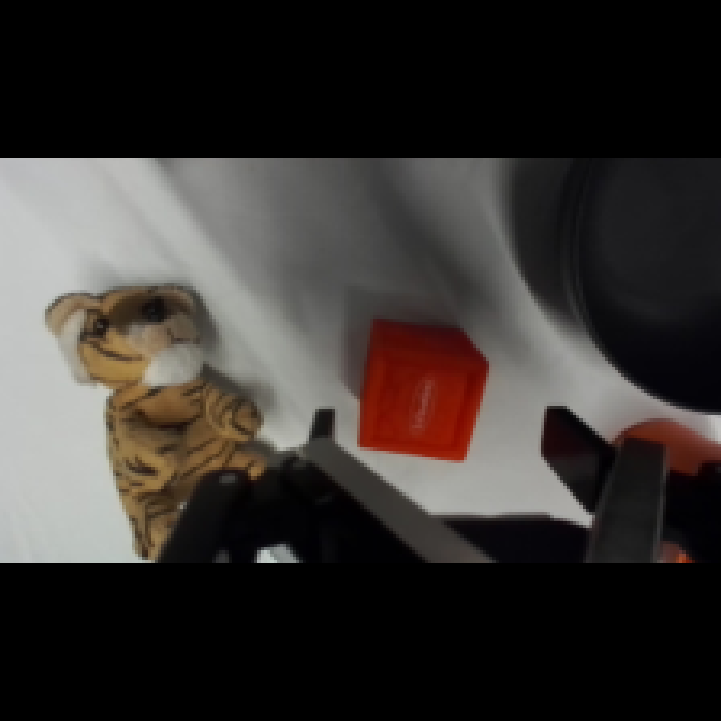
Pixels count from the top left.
What is the distance between the black bowl located at (635, 265) and the white table located at (291, 243), measured point to point?
A. 191mm
B. 96mm
C. 381mm
D. 48mm
A
Say the depth of the small striped toy tiger located at (152, 394).
A. 58mm
B. 134mm
C. 88mm
D. 204mm
D
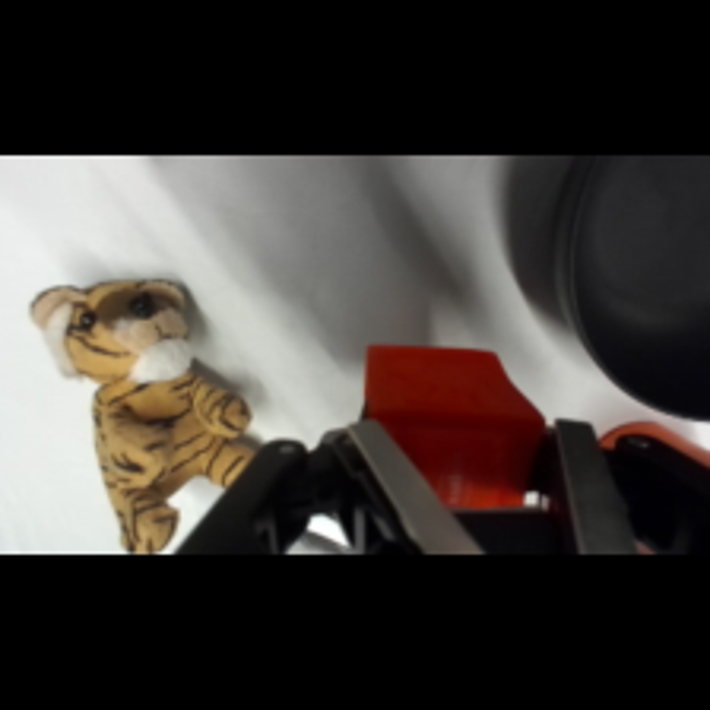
What is the distance between the red cube located at (445, 416) and the black bowl located at (626, 271), measured point to point?
A. 169mm
B. 111mm
A
Say the depth of the surface at (391, 448).
A. 172mm
B. 98mm
C. 56mm
B
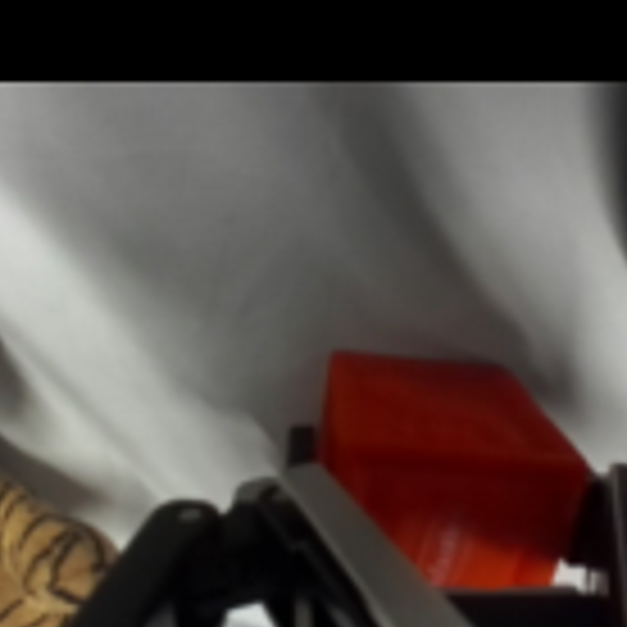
What is the distance between the red cube located at (442, 470) and the surface at (620, 365), measured point to point?
A. 135mm
B. 84mm
C. 214mm
B
Say the depth of the red cube located at (442, 470).
A. 114mm
B. 191mm
A
